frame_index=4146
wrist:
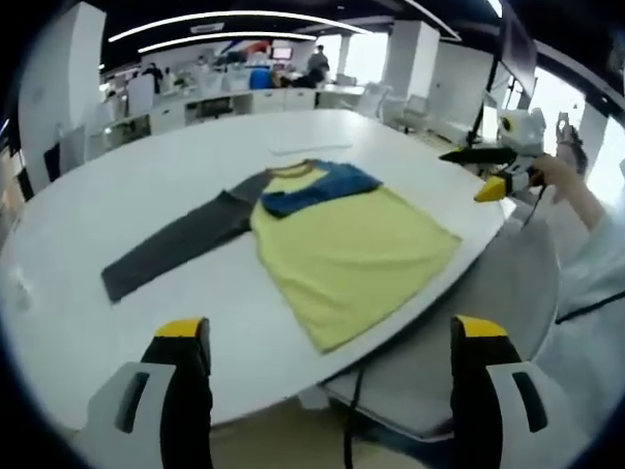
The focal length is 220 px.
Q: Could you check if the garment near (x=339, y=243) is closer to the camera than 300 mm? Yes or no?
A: no
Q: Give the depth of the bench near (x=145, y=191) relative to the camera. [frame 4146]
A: Approximately 455 mm.
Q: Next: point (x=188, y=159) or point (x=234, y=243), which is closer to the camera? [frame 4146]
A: Going with point (x=234, y=243).
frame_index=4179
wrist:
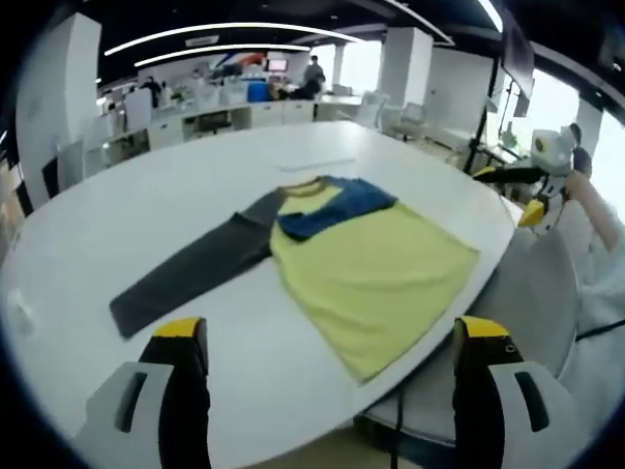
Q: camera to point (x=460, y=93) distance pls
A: Point (x=460, y=93) sits about 3238 mm away.
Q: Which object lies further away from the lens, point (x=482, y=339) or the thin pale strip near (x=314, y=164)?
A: The thin pale strip near (x=314, y=164) lies farther out.
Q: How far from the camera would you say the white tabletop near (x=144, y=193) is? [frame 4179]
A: The white tabletop near (x=144, y=193) sits about 517 mm away.
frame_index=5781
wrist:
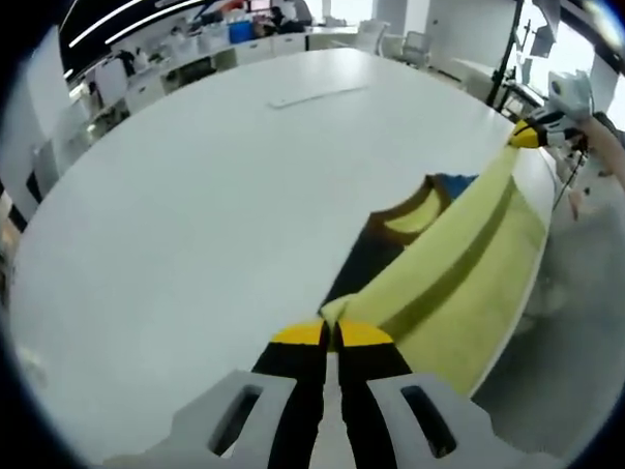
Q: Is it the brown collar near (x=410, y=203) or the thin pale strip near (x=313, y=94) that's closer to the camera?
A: The nearer one is the brown collar.
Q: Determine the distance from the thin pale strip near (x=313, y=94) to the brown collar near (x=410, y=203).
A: 388 mm
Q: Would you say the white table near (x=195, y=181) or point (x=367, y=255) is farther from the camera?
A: The white table near (x=195, y=181) is farther.
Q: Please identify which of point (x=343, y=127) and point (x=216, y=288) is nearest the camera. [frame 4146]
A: Closer: point (x=216, y=288)
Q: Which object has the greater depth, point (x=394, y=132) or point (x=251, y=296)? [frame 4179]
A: It's point (x=394, y=132).
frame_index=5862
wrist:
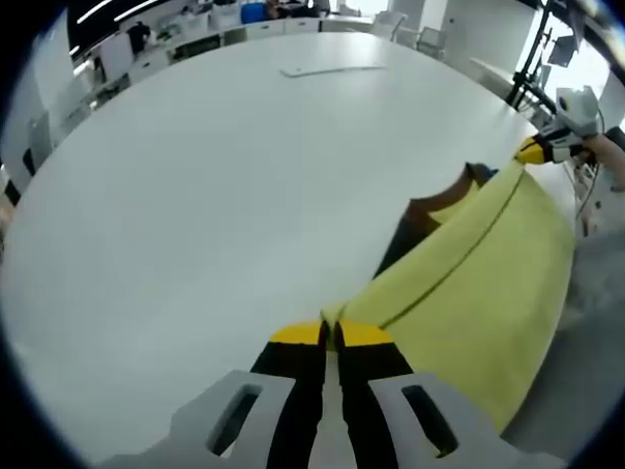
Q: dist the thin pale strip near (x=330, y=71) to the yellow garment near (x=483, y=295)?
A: Straight line: 463 mm.
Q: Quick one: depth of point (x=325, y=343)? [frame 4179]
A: Depth: 251 mm.
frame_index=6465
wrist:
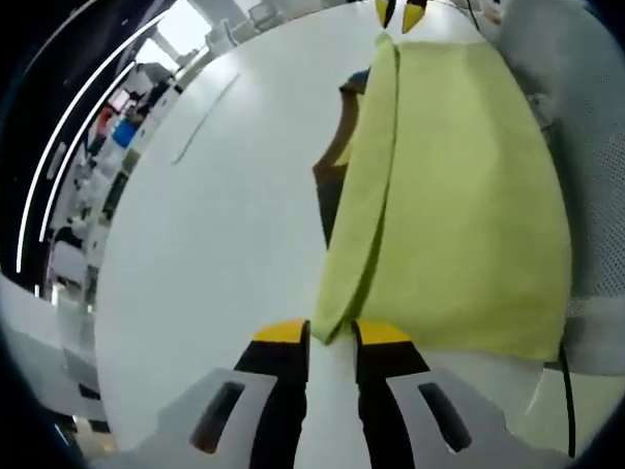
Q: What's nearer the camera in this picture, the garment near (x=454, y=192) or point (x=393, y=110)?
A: The garment near (x=454, y=192) is closest.
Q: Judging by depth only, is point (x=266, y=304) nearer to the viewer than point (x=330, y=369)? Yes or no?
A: no
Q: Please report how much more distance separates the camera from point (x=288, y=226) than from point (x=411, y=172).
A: by 42 mm
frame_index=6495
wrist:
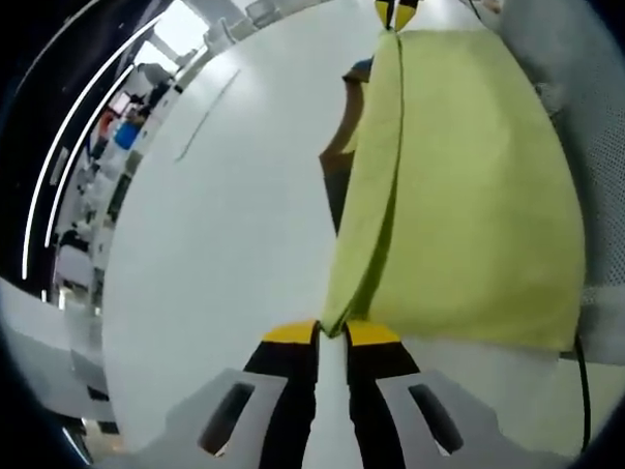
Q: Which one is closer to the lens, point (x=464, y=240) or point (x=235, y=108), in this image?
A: Should be point (x=464, y=240).
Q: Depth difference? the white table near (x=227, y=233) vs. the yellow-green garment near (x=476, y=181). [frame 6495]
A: 113 mm, approximately.
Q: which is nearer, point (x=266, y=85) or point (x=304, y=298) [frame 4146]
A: Going with point (x=304, y=298).
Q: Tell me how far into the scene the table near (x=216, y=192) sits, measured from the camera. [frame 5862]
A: Close to 191 mm.
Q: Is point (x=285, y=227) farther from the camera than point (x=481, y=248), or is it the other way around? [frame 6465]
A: Point (x=285, y=227) lies farther out.
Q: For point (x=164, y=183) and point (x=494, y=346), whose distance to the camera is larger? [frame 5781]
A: point (x=164, y=183)
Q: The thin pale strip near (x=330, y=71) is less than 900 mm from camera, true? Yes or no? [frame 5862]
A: yes
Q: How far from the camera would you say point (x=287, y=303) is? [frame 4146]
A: Estimated at 281 mm.
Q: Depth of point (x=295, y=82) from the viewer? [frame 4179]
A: About 5123 mm from the camera.
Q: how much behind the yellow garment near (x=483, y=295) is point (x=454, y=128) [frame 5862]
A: It's 132 mm deeper.
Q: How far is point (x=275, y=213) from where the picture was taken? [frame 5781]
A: 262 mm.
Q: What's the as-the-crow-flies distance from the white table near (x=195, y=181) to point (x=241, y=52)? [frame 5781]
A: ~2153 mm
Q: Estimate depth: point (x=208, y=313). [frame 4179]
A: 270 mm.
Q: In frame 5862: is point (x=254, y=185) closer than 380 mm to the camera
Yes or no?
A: yes
